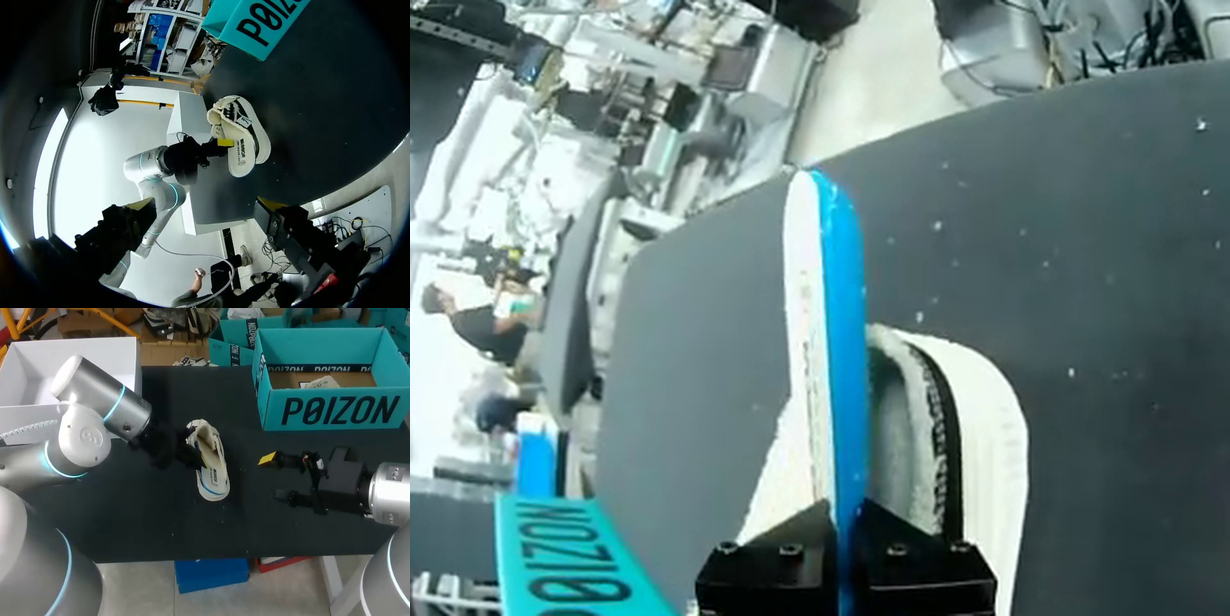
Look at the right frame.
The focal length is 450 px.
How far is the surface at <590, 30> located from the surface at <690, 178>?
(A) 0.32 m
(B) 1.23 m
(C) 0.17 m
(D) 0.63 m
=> B
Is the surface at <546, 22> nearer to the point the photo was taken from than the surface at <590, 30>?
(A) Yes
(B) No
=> A
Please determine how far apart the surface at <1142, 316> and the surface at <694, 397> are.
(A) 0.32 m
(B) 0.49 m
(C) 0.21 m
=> A
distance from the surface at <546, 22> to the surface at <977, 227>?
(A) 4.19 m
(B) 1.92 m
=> B
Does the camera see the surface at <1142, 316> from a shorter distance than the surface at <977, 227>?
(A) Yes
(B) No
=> A
